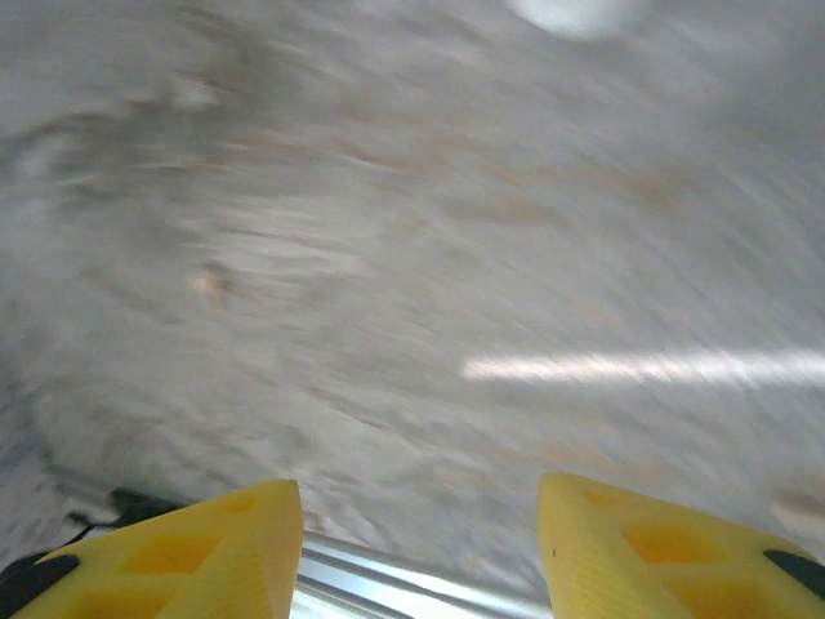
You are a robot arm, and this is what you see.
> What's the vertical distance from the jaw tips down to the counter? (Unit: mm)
123 mm
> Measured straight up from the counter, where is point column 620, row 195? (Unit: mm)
0 mm
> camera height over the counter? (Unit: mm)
184 mm
